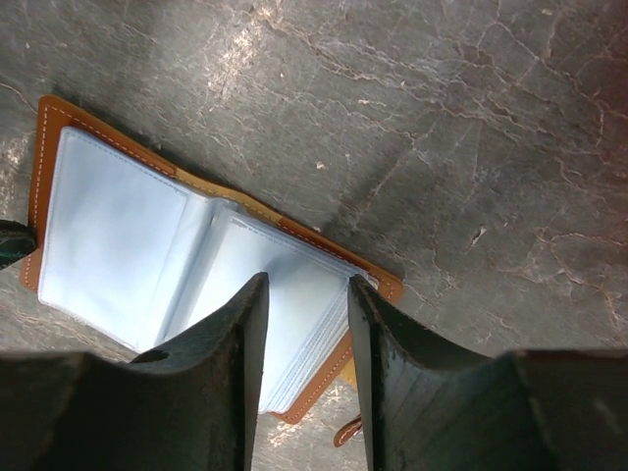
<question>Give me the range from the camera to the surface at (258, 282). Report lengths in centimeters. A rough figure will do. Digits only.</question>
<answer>13</answer>
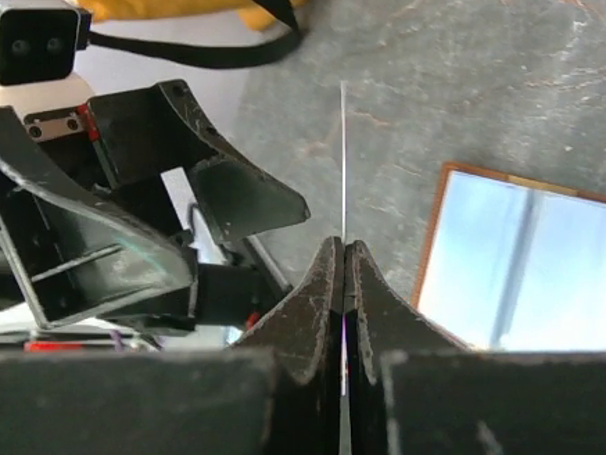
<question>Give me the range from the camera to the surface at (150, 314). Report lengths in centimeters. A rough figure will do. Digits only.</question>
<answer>48</answer>
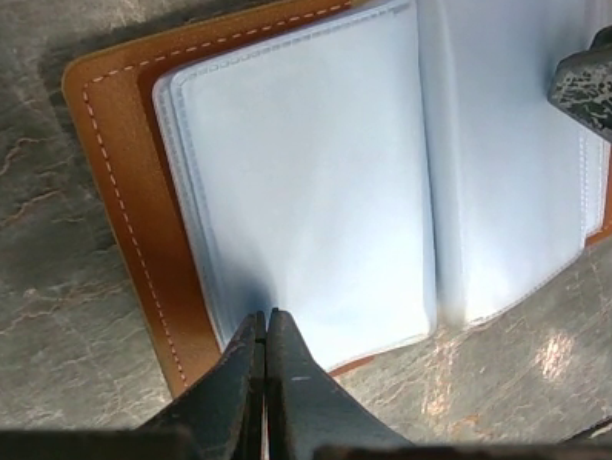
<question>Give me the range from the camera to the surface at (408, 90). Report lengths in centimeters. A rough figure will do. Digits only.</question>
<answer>14</answer>
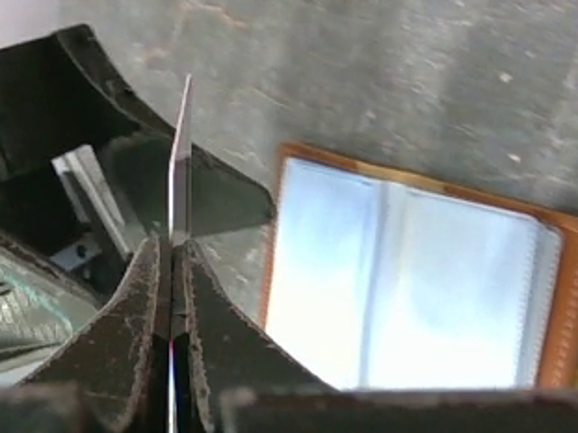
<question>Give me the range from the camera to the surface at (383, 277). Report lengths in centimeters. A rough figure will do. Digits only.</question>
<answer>28</answer>
